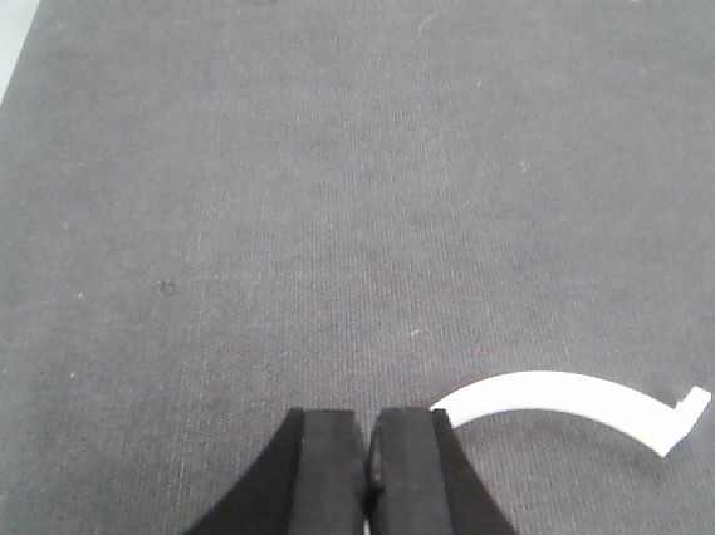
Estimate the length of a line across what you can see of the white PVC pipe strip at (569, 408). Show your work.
True size ≈ 10.0 cm
Edge pixels: (448, 395), (694, 423)
Size in pixels = √((694 - 448)² + (423 - 395)²) = 248 px
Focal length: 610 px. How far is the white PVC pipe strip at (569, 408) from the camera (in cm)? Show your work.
Depth = focal length × true size / size in pixels = 610 × 10.0 / 248 = 24.6 cm
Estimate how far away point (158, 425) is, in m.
0.28
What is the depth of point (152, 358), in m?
0.30
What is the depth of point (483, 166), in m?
0.35
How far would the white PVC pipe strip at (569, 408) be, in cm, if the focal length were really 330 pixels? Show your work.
Depth = focal length × true size / size in pixels = 330 × 10.0 / 248 = 13.3 cm
